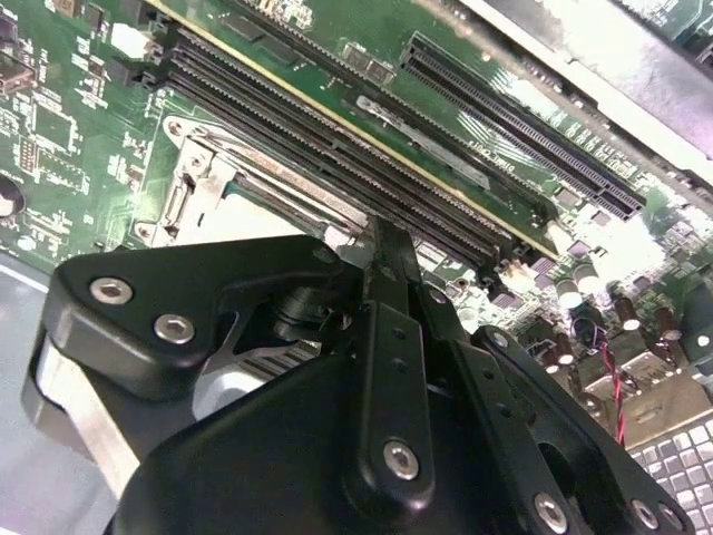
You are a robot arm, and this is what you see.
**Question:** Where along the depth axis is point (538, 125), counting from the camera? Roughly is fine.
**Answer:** 134 mm.

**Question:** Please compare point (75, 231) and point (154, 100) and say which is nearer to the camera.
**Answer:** Point (154, 100).

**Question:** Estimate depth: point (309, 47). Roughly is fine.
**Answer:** 137 mm.

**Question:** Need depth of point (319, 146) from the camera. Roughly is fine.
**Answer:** 156 mm.

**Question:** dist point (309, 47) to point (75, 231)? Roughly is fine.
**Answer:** 147 mm.

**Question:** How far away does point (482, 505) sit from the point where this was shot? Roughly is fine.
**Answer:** 70 mm.

